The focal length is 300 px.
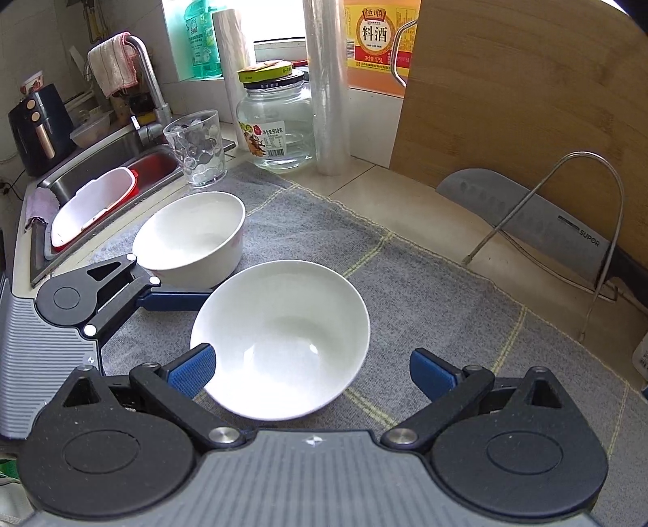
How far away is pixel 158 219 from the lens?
0.901 ft

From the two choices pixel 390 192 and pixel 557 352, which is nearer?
pixel 557 352

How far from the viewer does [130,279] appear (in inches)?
7.07

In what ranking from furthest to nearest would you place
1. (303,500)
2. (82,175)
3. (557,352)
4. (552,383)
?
(82,175)
(557,352)
(552,383)
(303,500)

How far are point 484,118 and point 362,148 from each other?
0.216 meters

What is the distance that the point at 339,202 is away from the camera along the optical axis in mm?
344

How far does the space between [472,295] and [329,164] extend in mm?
247

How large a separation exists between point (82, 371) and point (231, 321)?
0.446 ft

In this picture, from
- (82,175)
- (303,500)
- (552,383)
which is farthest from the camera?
(82,175)

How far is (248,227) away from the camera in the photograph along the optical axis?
1.063 feet

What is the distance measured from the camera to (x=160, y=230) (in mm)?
275

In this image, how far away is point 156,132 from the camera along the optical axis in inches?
20.91

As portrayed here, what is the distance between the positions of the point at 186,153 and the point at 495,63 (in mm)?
371

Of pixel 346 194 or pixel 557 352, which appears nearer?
pixel 557 352

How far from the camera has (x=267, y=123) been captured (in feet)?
1.129

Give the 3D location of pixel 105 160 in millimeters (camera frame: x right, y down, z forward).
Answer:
(-678, -381, 754)

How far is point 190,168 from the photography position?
1.215ft

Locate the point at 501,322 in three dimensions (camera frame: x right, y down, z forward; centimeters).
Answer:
(16.1, 3.8, 22.0)

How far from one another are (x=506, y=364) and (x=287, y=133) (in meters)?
0.358

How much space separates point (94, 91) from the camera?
893 mm

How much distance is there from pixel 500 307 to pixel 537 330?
4.2 centimetres

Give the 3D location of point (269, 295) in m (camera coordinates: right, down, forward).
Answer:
(-0.032, 0.013, 0.219)
